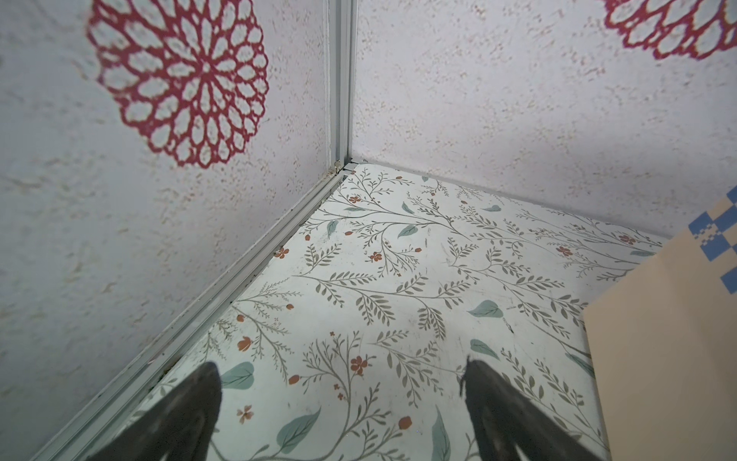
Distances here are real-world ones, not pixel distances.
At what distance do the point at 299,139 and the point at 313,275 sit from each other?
0.214m

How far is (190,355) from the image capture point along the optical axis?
0.647ft

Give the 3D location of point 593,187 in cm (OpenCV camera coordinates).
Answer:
(31.4, -5.6, 38.9)

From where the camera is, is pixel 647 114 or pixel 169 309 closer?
pixel 169 309

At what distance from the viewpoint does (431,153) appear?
44.8 cm

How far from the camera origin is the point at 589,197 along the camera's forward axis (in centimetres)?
39.7

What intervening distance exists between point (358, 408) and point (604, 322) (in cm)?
20.5

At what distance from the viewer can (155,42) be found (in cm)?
18.3

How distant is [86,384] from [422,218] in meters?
0.362

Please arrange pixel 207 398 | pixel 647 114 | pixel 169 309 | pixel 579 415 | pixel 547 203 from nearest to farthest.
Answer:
pixel 207 398 < pixel 579 415 < pixel 169 309 < pixel 647 114 < pixel 547 203

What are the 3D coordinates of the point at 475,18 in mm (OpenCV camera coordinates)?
(133, -250, 335)

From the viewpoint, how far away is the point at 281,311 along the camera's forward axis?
232 mm

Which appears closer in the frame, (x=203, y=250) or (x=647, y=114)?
(x=203, y=250)

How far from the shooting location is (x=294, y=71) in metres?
0.332

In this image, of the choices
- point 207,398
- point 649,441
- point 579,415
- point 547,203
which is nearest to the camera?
point 207,398

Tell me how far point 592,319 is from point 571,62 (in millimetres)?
279

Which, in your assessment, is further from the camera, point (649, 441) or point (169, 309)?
point (169, 309)

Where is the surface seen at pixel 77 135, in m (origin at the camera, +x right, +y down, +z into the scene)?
(-0.196, -0.060, 0.157)

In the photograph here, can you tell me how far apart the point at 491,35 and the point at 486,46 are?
0.012 metres

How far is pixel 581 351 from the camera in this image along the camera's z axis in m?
0.229

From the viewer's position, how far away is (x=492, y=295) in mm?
262

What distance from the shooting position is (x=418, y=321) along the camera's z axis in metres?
0.235

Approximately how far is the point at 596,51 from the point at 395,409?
16.26 inches
